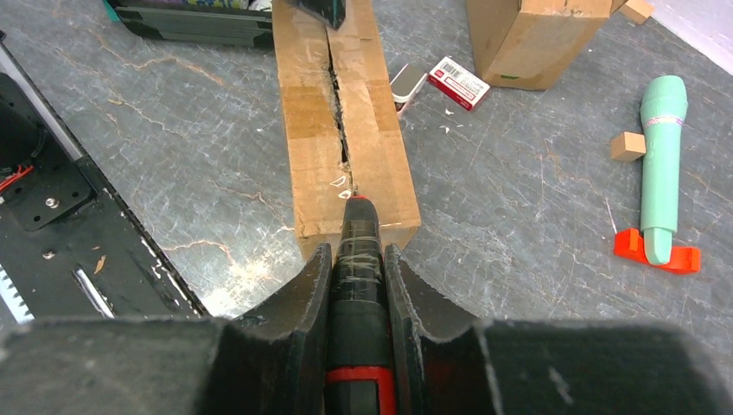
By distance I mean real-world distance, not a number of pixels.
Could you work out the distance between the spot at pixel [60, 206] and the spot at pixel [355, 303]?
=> 421 millimeters
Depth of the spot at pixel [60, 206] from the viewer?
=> 377 millimeters
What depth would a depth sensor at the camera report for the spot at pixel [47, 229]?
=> 375 millimeters
